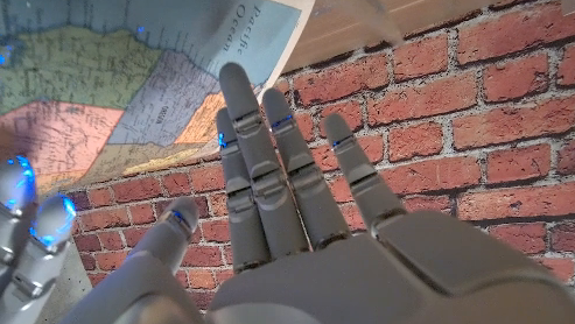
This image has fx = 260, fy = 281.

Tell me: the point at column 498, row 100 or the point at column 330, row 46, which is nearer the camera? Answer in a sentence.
Of the two, the point at column 498, row 100 and the point at column 330, row 46, the one nearest the camera is the point at column 330, row 46.
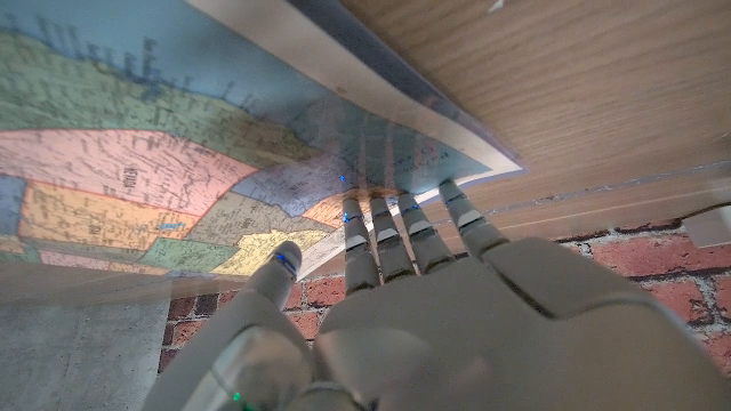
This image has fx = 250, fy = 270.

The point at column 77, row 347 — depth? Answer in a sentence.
Judging by eye, the point at column 77, row 347 is 668mm from the camera.
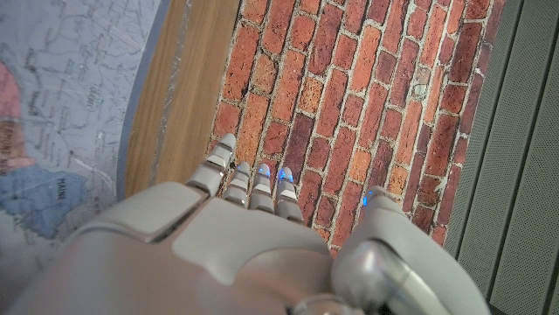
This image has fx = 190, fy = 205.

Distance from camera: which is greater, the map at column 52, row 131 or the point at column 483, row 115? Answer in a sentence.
Measured from the camera, the farther of the map at column 52, row 131 and the point at column 483, row 115 is the point at column 483, row 115.
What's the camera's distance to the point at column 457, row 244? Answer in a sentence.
The point at column 457, row 244 lies at roughly 1298mm from the camera.
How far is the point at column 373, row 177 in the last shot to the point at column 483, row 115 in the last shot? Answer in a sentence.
The point at column 483, row 115 in the last shot lies at a distance from the point at column 373, row 177 in the last shot of about 1334mm.
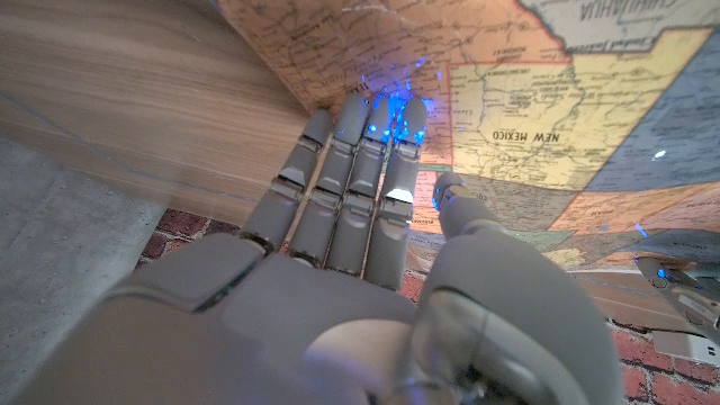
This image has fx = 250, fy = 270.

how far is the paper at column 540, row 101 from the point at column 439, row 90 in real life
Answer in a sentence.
The vector from the point at column 439, row 90 to the paper at column 540, row 101 has a length of 45mm.
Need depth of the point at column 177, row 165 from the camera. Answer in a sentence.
The distance from the camera to the point at column 177, row 165 is 333mm.
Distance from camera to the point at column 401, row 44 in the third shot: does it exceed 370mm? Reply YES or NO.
YES
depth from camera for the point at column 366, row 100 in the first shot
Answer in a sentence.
The point at column 366, row 100 in the first shot appears at a camera distance of 555mm.
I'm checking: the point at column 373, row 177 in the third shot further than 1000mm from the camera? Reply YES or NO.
NO
